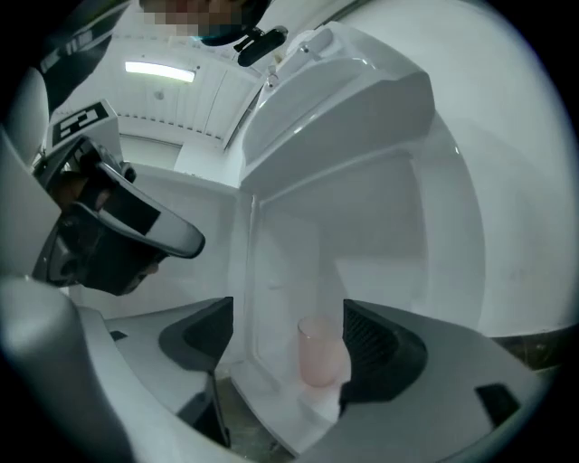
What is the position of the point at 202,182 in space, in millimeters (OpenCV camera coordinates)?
(-150, -83, 206)

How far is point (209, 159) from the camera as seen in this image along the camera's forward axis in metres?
2.616

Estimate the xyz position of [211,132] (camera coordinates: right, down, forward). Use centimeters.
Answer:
(-182.8, -229.3, 254.9)

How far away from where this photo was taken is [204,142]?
100.58 inches

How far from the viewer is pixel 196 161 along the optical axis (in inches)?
96.87

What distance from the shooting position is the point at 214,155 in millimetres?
2690

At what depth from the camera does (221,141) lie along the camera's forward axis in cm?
279.2

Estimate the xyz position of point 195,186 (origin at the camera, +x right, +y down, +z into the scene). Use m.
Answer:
(-0.161, -0.075, 0.204)

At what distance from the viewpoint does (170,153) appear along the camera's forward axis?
221.3 cm

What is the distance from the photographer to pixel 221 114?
6.926 feet

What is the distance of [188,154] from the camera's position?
2.364m

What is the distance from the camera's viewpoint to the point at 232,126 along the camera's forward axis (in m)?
2.275
